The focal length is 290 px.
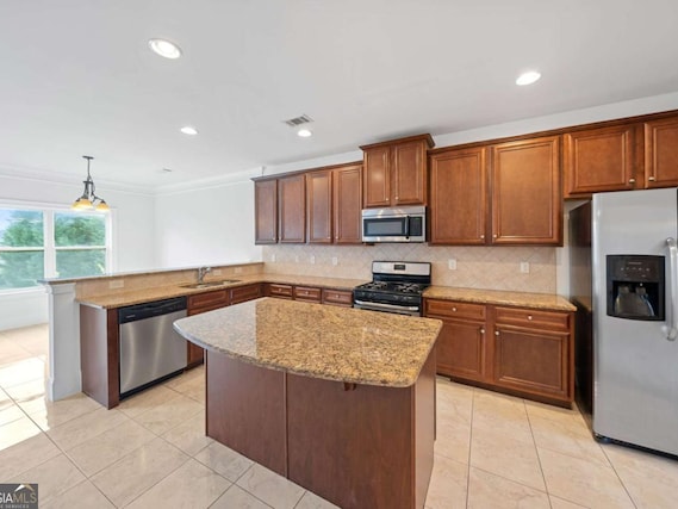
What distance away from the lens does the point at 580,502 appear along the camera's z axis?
158 cm

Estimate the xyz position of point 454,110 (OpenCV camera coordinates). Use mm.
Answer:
(1117, -1388, 2742)

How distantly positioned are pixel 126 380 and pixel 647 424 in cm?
410

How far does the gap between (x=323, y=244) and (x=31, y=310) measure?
520 centimetres

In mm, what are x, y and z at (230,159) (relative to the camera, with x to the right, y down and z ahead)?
(-1632, -1442, 4363)

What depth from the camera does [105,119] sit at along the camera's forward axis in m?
2.95

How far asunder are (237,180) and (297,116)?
272 cm

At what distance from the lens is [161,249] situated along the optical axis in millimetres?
6531

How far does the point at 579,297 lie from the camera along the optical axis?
2.49 meters

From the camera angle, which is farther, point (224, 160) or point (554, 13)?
point (224, 160)

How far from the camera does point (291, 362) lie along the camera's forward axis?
3.98 feet

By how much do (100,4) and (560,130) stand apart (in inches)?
135

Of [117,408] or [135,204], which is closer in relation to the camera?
[117,408]

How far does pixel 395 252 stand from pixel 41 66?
3.53m

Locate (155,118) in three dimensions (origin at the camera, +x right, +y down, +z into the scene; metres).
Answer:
(-1.85, -1.37, 2.93)

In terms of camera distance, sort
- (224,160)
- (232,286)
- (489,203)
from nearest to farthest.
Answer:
(489,203)
(232,286)
(224,160)

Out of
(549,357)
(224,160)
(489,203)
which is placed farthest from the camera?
(224,160)

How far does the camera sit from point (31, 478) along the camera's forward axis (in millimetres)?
1794

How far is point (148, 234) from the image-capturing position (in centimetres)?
659

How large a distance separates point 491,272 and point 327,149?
102 inches

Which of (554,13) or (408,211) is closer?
(554,13)

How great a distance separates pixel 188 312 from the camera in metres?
3.13

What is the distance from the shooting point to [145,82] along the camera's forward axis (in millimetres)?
2263
